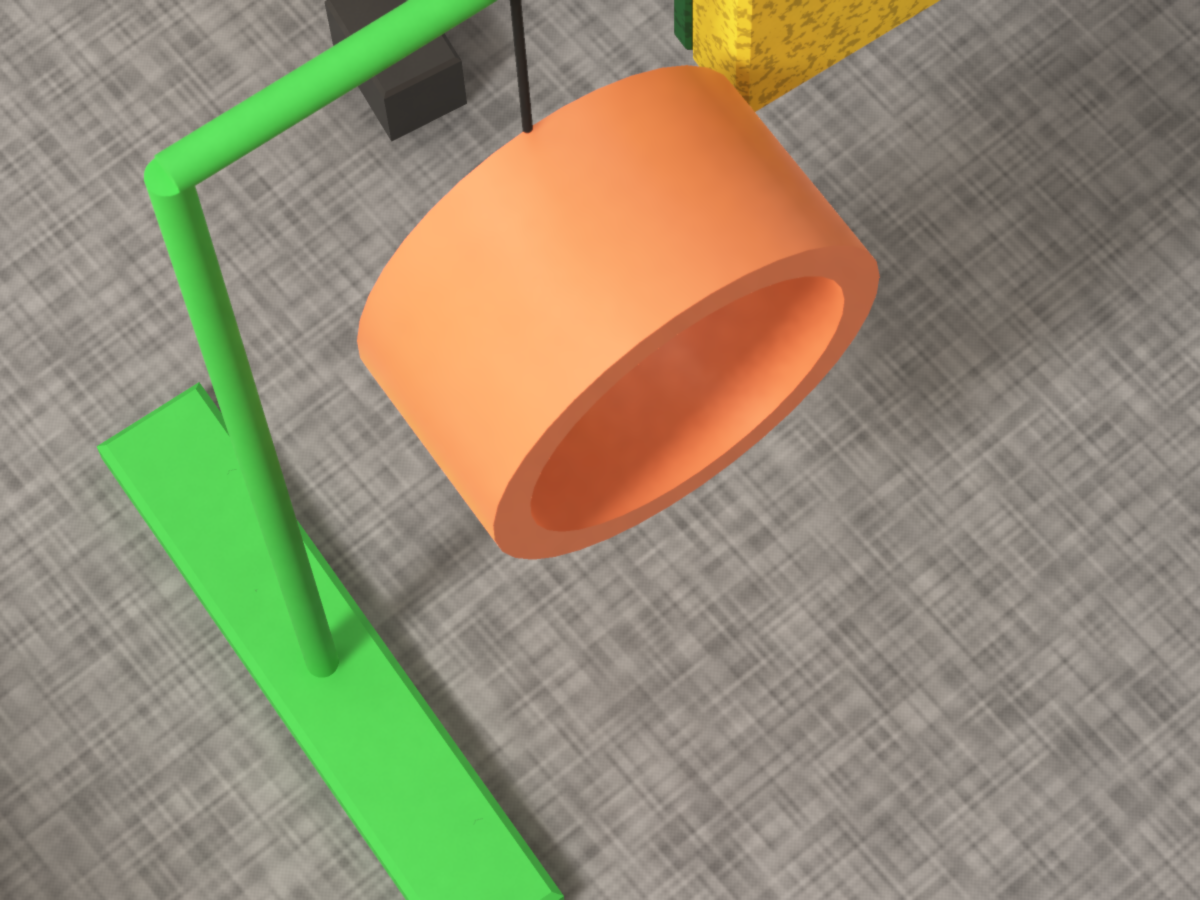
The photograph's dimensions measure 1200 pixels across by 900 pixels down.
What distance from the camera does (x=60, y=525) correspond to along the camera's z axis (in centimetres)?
81.6

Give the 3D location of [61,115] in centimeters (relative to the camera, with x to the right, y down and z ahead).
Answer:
(-14.0, -8.7, 86.0)

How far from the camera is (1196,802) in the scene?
78.2 centimetres

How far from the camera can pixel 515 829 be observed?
773mm

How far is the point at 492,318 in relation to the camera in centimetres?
61.9

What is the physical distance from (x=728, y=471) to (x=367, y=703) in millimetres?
108

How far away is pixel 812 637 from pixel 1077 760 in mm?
70

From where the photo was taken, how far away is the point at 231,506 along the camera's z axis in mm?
804

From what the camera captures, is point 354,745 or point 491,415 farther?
point 354,745

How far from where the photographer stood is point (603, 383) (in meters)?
0.61

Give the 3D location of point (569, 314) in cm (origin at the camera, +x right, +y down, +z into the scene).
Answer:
(-0.6, -2.5, 61.2)

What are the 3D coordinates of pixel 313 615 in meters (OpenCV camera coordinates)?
(-0.065, 0.038, 0.748)

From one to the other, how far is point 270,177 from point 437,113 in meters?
0.05

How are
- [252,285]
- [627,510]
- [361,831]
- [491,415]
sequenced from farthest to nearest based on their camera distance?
[252,285], [361,831], [627,510], [491,415]

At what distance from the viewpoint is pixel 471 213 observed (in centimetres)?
62.1

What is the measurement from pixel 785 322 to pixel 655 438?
0.04 meters

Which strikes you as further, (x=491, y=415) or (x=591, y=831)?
(x=591, y=831)

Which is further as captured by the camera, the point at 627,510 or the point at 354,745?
the point at 354,745

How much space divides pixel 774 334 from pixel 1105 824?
0.17 meters

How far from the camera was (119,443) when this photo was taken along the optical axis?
81.1 centimetres

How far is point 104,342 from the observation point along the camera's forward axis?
2.739 ft

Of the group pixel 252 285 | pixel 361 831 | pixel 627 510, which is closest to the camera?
pixel 627 510

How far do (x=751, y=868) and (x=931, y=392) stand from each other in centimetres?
13.1
